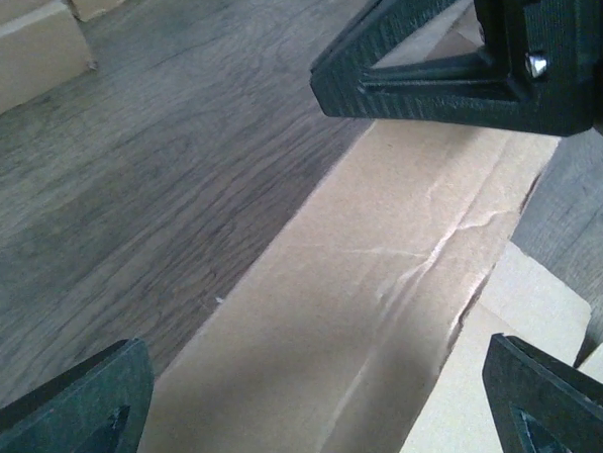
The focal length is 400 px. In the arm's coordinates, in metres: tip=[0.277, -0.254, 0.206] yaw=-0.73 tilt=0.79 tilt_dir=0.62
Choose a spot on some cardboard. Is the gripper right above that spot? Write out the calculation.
Cardboard: at (319, 357)
Where the gripper would land: (311, 360)
Error right in the image ≈ 0.003 m
Error up in the image ≈ 0.001 m
Image right, in the arm's axes = (cos(yaw), sin(yaw)) = (cos(-0.73), sin(-0.73)) = (0.745, -0.667)
Image up, in the arm's axes = (-sin(yaw), cos(yaw)) = (0.667, 0.745)
Move = error right · image right + error up · image up = 0.003 · (0.745, -0.667) + 0.001 · (0.667, 0.745) = (0.003, -0.001) m
Target = tip + move = (0.277, -0.254) + (0.003, -0.001) = (0.280, -0.255) m
Distance to move = √(0.003² + (-0.001)²) = 0.003 m
Lined up (within 0.02 m)? 0.003 < 0.02, so yes
